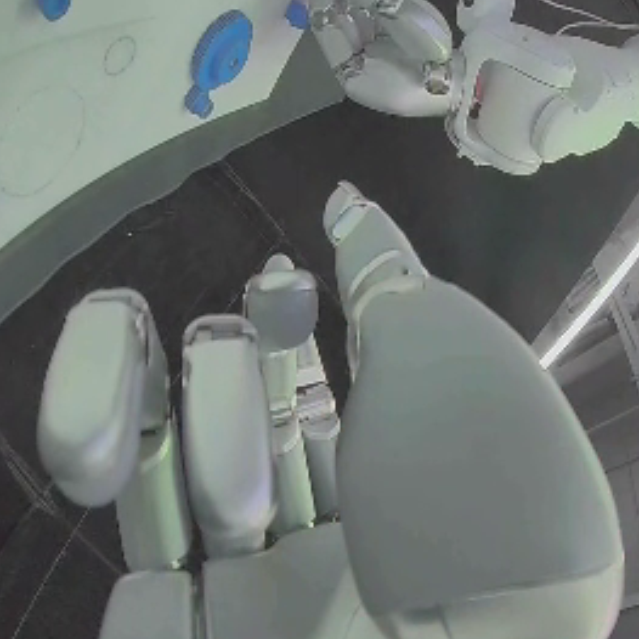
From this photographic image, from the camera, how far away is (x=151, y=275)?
2.321ft

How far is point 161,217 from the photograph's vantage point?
28.80 inches

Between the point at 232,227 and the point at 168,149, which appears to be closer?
the point at 168,149

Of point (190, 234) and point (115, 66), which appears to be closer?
point (115, 66)

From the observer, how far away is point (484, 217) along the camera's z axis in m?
1.100

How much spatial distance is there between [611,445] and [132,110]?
3.345m

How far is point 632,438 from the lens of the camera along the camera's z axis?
186.0 cm

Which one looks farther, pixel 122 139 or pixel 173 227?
pixel 173 227

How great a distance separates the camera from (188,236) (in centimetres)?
77.7

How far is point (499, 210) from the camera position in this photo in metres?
1.091

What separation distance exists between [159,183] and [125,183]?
0.212 ft

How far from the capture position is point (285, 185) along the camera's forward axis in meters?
0.970

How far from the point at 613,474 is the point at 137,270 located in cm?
336.7

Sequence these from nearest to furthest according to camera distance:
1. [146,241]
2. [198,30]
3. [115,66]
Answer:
[115,66] < [198,30] < [146,241]

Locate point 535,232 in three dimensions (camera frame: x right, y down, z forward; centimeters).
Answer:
(85.3, -28.8, 110.3)

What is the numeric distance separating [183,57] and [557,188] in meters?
1.352

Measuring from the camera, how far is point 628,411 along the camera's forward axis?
1868mm

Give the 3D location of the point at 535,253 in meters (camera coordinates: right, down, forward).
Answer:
(0.869, -0.220, 1.129)

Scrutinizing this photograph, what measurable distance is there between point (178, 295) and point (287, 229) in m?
0.359

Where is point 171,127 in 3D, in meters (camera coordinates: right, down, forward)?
(-0.142, -0.141, 0.274)

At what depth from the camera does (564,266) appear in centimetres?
112.5

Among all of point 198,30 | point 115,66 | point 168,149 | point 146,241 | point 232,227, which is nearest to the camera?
point 115,66

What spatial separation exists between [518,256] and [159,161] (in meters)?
1.276
